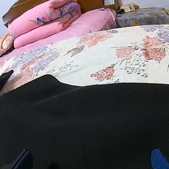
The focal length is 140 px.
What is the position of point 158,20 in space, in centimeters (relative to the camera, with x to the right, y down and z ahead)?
(61.1, -58.8, 102.3)

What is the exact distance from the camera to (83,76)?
0.833ft

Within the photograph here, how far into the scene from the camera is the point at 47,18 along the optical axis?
42.40 inches

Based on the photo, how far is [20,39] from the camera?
1.302 m

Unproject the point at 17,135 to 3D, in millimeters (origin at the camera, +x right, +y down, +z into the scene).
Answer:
(-92, 66, 168)

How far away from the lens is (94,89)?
0.555ft

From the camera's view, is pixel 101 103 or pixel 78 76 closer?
pixel 101 103

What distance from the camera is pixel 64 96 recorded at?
0.614 ft

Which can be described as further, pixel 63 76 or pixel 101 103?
pixel 63 76

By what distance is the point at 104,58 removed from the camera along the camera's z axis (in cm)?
28.0

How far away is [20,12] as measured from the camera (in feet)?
5.700

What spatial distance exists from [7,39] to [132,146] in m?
1.717

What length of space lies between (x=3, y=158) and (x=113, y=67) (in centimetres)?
22.4

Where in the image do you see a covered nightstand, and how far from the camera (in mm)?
(144, 15), 1075 mm

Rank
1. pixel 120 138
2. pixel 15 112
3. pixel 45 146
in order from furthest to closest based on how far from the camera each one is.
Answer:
pixel 15 112 > pixel 45 146 > pixel 120 138

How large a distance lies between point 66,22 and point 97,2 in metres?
0.454

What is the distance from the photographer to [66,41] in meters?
0.480

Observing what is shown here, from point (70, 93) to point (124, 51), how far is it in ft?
0.504
